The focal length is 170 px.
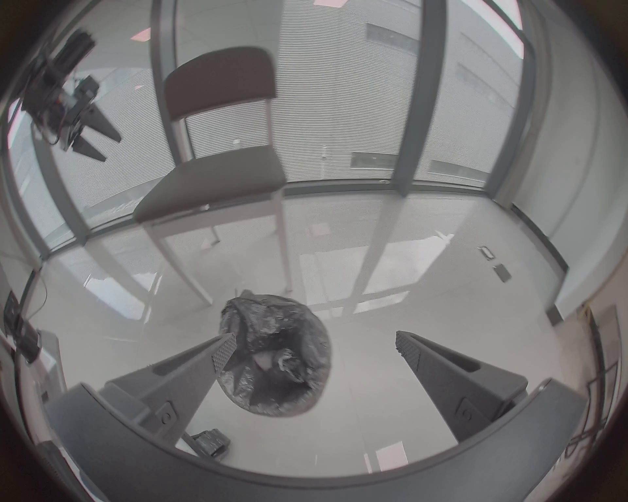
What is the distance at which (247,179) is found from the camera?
31.4cm

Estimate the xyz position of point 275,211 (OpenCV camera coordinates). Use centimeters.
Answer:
(-8.8, -9.3, 38.6)

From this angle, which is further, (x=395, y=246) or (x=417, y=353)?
(x=395, y=246)

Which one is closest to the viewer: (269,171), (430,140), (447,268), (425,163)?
(269,171)

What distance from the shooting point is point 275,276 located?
694 mm

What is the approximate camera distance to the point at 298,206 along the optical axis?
1.046 m

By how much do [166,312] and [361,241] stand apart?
958 millimetres

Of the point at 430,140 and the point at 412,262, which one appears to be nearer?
the point at 412,262

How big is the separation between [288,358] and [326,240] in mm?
617

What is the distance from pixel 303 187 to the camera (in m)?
1.107

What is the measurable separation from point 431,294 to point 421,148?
3.147 feet

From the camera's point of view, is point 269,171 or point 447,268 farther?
point 447,268

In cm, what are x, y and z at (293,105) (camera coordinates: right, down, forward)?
(-11.6, -83.8, 78.2)

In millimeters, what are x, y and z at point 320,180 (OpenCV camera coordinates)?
(53, -510, 1164)

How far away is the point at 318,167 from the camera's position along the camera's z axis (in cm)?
109.1

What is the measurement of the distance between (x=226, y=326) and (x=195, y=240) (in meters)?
0.743

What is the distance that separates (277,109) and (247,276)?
928 millimetres

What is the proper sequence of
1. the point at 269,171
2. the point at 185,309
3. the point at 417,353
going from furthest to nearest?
1. the point at 185,309
2. the point at 269,171
3. the point at 417,353

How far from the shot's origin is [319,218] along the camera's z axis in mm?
963

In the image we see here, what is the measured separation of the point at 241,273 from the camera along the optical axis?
27.47 inches

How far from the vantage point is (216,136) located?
0.797m

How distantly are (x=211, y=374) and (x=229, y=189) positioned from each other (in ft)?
1.058

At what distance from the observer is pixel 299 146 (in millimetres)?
970
